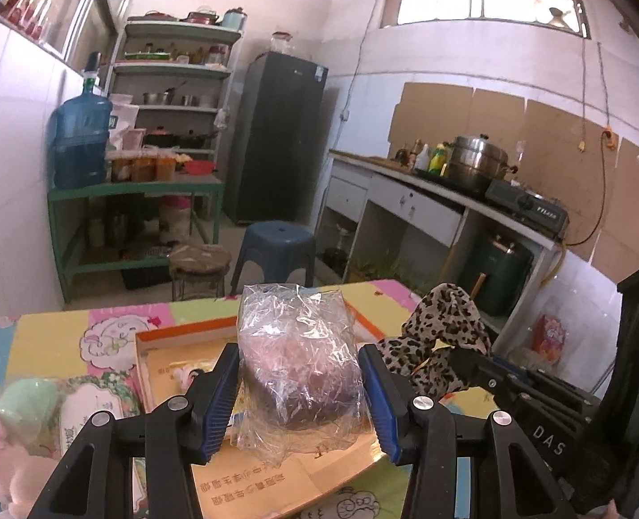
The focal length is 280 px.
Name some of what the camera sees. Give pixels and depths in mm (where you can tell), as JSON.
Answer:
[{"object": "clear plastic bag", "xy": [297, 360]}, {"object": "water jug", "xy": [81, 142]}, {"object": "blue stool", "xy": [274, 249], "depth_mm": 1089}, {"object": "counter", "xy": [439, 191], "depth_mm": 915}, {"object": "orange-rimmed box", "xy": [165, 336], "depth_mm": 269}]

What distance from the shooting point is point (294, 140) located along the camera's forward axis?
7.131 feet

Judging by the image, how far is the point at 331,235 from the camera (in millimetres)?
1648

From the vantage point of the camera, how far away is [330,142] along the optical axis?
2308 millimetres

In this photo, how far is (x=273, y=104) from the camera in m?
1.91

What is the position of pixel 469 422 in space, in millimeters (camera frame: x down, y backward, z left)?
(50, -66, -48)

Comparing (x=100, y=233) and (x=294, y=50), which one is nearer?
(x=100, y=233)

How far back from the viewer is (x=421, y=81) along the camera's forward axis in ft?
4.93

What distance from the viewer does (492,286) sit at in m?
0.90

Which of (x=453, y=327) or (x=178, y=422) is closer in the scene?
(x=178, y=422)

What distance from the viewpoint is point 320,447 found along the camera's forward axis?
9.2 centimetres

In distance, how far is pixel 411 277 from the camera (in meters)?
1.40

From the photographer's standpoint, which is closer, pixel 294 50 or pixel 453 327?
pixel 453 327

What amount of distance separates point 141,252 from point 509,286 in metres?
1.75

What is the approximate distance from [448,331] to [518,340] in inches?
51.49

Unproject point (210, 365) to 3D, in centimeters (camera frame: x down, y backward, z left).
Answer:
(10.8, -25.3, 11.2)

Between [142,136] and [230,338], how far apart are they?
1.56 metres

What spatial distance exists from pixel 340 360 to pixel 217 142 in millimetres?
2251
